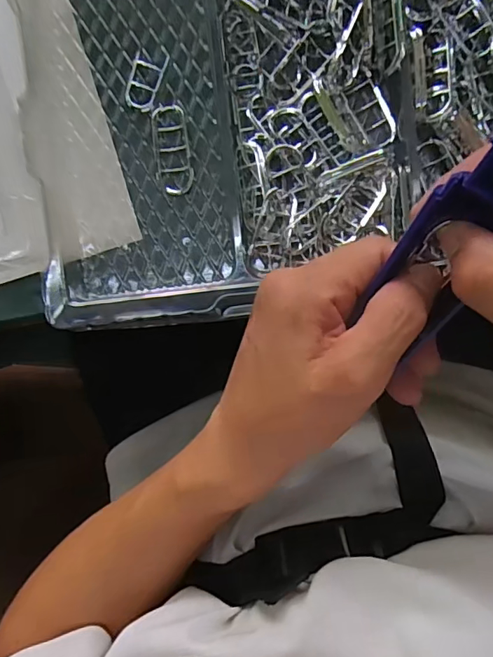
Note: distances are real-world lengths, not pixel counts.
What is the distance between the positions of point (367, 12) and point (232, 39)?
0.261 feet

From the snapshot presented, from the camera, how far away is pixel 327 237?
0.961 feet

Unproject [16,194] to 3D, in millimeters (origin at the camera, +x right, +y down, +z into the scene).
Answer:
(-142, -83, 307)

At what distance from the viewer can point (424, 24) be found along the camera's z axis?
0.937 ft

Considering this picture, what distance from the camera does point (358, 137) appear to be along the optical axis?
29.6 centimetres

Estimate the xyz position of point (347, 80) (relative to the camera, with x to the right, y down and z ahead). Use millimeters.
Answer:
(60, -147, 294)

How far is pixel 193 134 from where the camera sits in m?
0.308

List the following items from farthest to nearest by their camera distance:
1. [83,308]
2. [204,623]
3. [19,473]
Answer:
1. [19,473]
2. [83,308]
3. [204,623]

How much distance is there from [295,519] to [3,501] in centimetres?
34.7

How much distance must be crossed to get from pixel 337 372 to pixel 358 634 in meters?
0.130

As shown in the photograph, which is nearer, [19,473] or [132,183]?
[132,183]

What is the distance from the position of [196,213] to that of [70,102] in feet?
0.340

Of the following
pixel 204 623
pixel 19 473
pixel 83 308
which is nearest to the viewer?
pixel 204 623

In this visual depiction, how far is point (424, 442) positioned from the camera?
0.314 meters

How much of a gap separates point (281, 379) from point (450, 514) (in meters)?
0.150

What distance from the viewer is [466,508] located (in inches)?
11.34

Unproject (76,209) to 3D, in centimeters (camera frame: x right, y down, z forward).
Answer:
(-10.6, -7.5, 31.2)

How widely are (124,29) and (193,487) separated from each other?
275 mm

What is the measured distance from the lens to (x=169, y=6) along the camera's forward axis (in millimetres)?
305

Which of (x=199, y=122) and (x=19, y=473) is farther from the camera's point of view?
(x=19, y=473)

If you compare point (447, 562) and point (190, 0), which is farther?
point (190, 0)

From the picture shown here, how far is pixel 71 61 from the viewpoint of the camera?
0.308 m

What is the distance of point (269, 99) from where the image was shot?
0.993ft
